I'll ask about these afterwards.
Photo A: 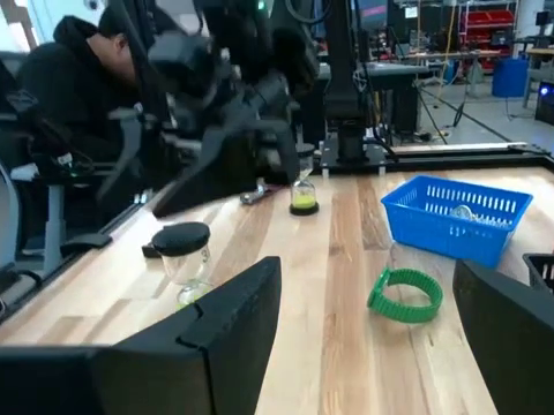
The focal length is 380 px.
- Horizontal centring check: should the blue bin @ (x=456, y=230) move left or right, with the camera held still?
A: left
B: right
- A: left
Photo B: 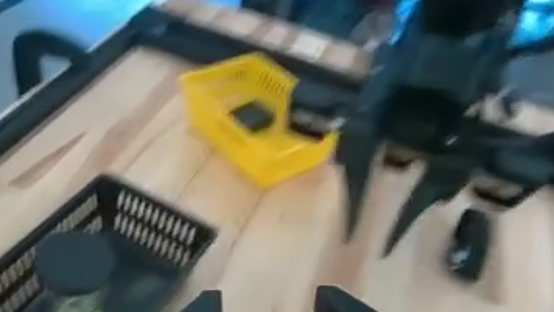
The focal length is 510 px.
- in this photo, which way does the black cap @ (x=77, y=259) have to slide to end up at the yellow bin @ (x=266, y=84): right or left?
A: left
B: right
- B: right
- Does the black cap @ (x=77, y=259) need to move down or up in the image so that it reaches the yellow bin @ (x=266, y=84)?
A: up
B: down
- A: up
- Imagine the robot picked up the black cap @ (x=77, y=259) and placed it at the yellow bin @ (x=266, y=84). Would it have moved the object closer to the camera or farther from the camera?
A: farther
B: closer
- A: farther
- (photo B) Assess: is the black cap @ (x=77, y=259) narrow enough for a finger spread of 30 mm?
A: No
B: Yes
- A: No
